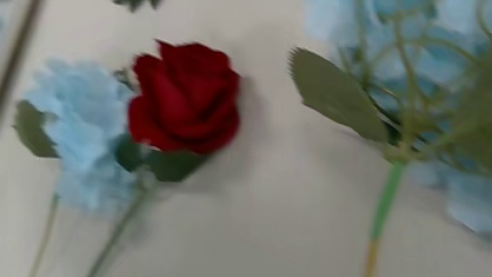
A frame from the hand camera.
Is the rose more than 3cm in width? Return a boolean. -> True
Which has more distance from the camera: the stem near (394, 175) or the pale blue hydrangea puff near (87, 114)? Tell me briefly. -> Farther: the pale blue hydrangea puff
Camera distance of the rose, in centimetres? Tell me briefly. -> Roughly 32cm.
